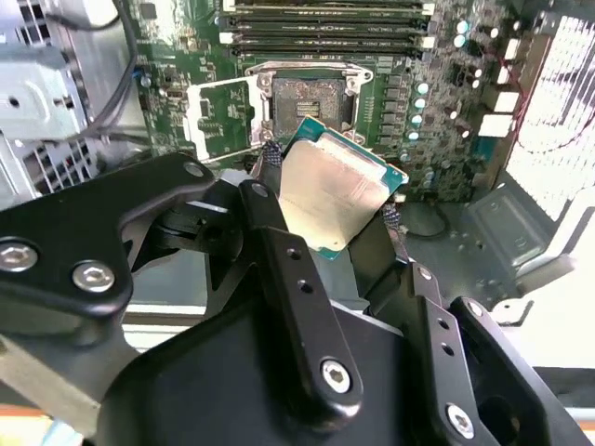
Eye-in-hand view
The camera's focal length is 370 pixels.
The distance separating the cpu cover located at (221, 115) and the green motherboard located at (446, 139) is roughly 7.8 in.
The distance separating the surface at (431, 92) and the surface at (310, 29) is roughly 4.4 in.
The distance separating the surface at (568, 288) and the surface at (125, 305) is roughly 10.2 in.
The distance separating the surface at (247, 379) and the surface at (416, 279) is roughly 2.8 in.
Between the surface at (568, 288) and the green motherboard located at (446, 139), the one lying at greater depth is the green motherboard located at (446, 139).
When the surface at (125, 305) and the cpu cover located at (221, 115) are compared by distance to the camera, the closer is the surface at (125, 305).
